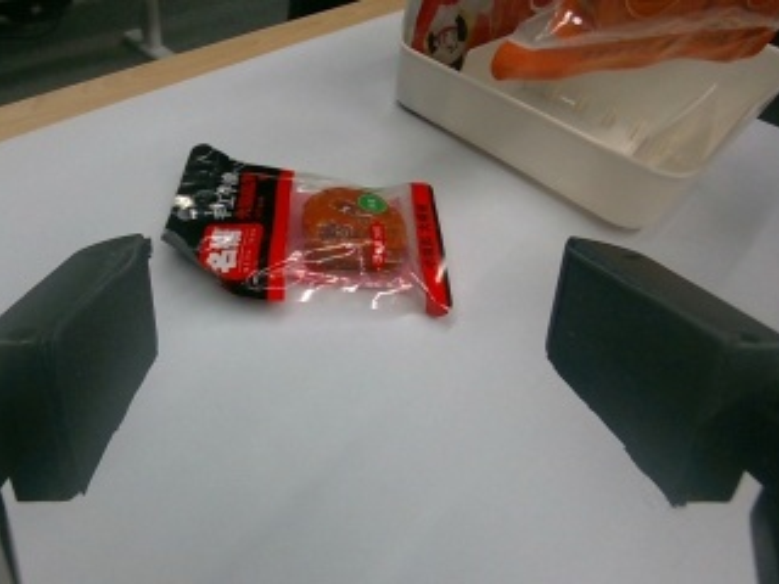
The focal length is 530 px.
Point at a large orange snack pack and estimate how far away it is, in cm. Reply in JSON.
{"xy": [592, 35], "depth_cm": 27.4}
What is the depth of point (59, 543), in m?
0.19
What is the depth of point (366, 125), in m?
0.40
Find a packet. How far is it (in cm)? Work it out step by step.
Location: (298, 237)
Edges: (171, 211), (444, 259)
Size in pixels = √((444 − 171)² + (259 − 211)²) = 277 px
Real size ≈ 15.6 cm
Distance = focal length × real size ÷ size in pixels = 530 × 15.6 ÷ 277 = 29.8 cm
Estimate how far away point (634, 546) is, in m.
0.21
